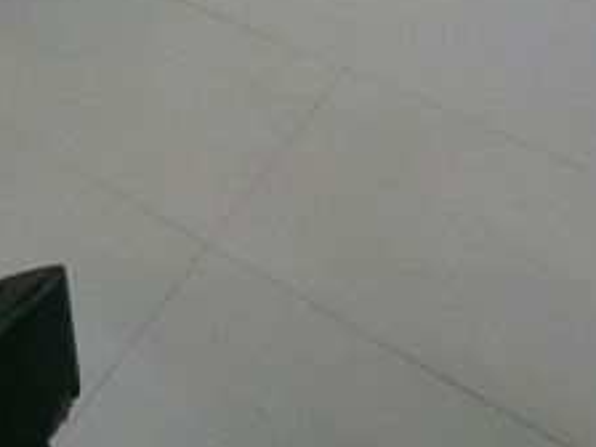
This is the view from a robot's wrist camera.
(1) What is the distance between the camera and the surface at (408, 355) in inches? A rough figure will do. Leave out the unit.
Solution: 7
(2) What is the distance between the camera and the surface at (440, 17) in inches? A rough figure will do. Leave out the unit.
Solution: 10
(3) What is the distance between the camera and the surface at (147, 105) in inches? A rough figure will do. Leave out the unit.
Solution: 9
